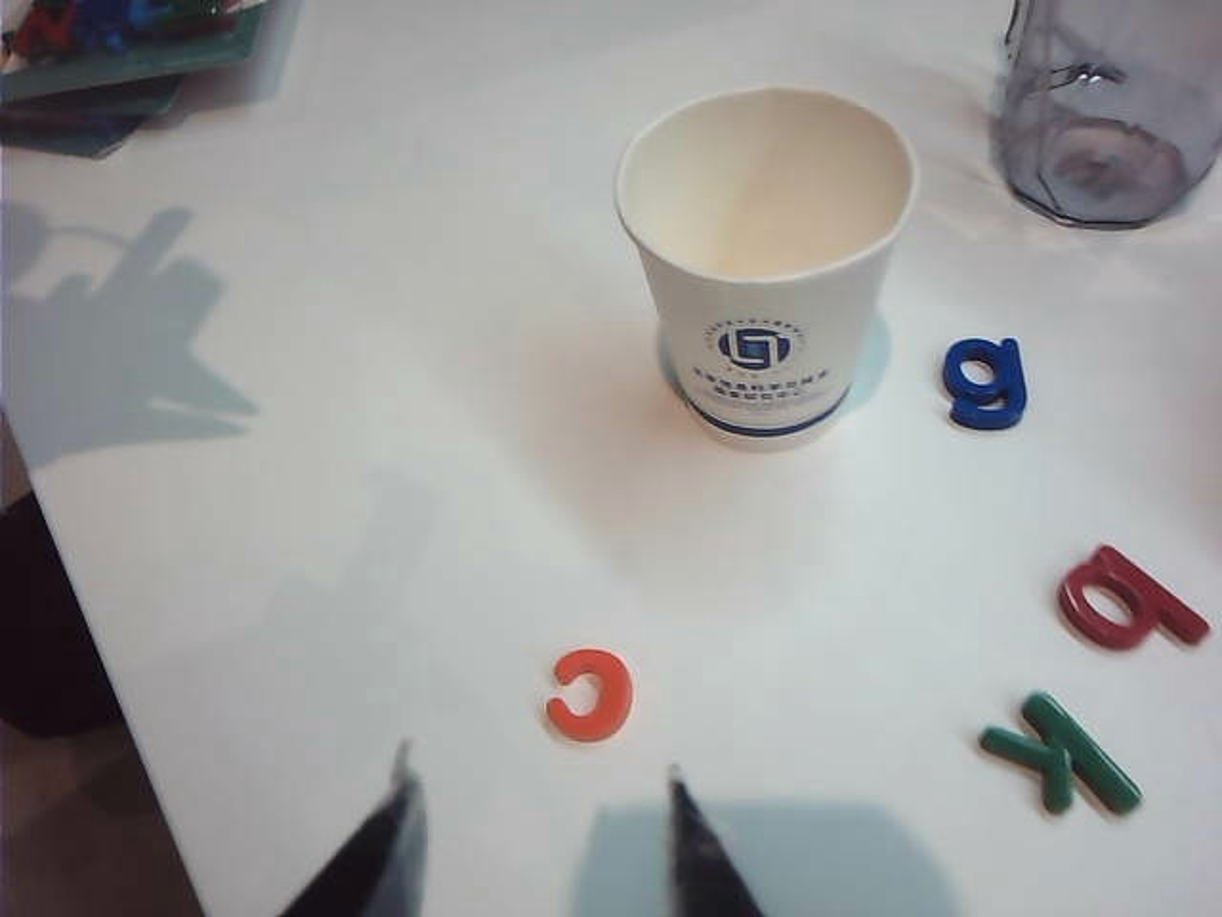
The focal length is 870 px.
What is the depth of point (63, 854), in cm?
101.0
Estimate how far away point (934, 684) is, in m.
0.224
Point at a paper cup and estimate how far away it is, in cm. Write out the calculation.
Pixel: (760, 199)
Edges: (691, 405), (797, 90)
Size in the image = √((797 − 691)² + (405 − 90)²) = 332 px
Actual size ≈ 9.1 cm
Distance = focal length × actual size ÷ size in the image = 870 × 9.1 ÷ 332 = 23.8 cm
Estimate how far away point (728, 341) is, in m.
0.221
